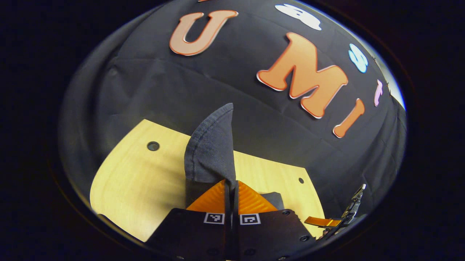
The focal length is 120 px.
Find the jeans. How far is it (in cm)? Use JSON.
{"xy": [212, 152], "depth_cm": 12.9}
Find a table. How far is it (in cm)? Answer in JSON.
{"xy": [145, 181], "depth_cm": 25.8}
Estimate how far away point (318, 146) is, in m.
0.553
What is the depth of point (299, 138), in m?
0.525
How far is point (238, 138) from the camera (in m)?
0.549
